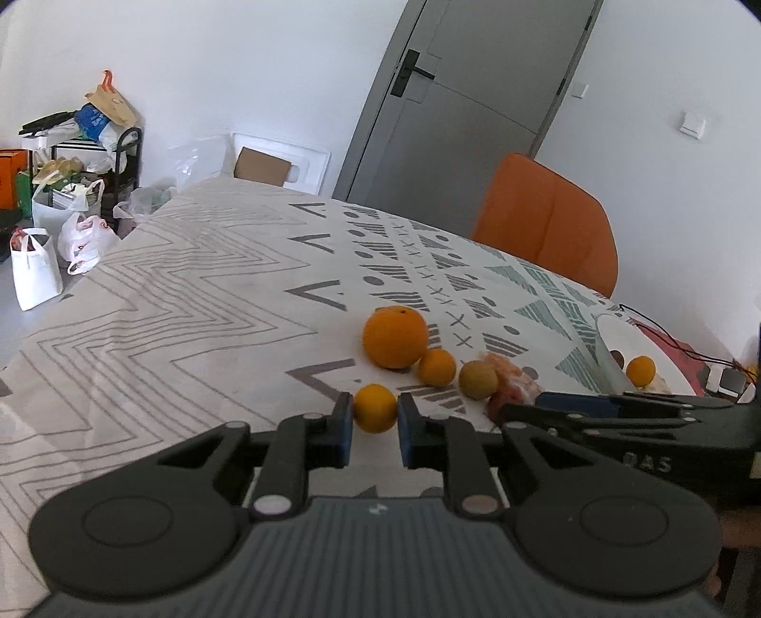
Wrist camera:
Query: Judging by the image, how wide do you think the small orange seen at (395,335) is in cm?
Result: 4.1 cm
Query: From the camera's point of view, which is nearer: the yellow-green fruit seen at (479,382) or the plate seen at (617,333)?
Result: the yellow-green fruit
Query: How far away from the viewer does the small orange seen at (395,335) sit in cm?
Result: 21.5 cm
